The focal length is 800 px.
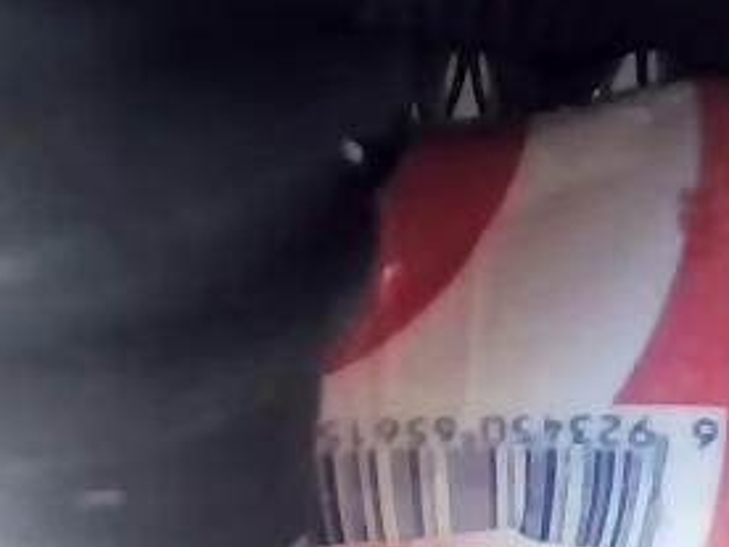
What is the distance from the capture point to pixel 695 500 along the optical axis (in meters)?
0.077

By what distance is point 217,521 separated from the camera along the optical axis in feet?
0.211

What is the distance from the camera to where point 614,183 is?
83mm

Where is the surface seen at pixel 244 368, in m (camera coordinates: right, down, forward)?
(-0.009, 0.007, 0.060)

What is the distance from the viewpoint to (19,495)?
0.194ft

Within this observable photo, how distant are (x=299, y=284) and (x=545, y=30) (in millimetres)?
42

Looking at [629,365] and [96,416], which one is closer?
[96,416]

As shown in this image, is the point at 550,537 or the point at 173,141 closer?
the point at 173,141

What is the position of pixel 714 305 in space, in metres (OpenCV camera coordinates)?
(0.034, 0.003, 0.077)

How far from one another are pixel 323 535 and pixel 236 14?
2.02 inches

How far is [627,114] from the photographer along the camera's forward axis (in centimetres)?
8.7

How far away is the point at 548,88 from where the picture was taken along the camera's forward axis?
0.306ft

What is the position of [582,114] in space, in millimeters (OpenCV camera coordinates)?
(23, -16, 89)

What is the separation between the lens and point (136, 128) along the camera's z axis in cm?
5.0

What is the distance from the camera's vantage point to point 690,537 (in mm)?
78

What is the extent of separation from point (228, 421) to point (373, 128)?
0.080 ft

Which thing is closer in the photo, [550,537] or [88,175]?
[88,175]

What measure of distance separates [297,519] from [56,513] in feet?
0.065

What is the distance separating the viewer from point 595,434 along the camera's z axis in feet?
0.259

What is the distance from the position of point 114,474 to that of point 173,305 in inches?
0.57
